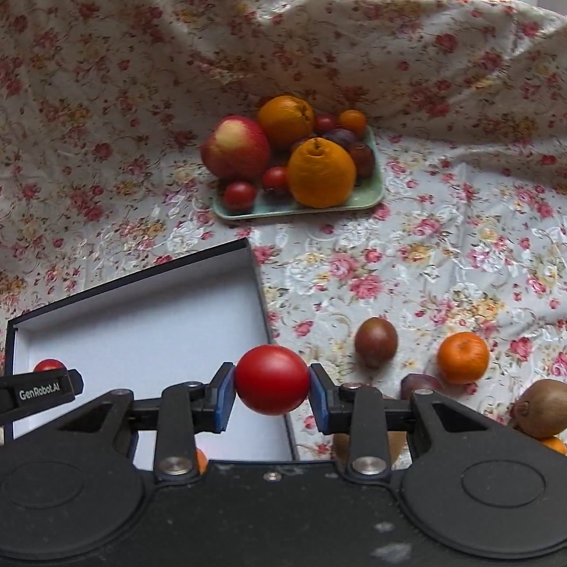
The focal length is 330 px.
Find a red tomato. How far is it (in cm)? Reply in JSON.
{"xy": [271, 378], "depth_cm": 12.1}
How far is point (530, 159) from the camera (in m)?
0.278
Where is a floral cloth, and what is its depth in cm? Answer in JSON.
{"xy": [62, 120], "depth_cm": 31.8}
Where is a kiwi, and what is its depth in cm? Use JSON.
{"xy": [542, 418], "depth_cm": 16.8}
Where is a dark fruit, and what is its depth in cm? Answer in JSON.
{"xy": [377, 336], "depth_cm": 23.7}
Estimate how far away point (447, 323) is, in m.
0.254
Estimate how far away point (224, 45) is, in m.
0.315
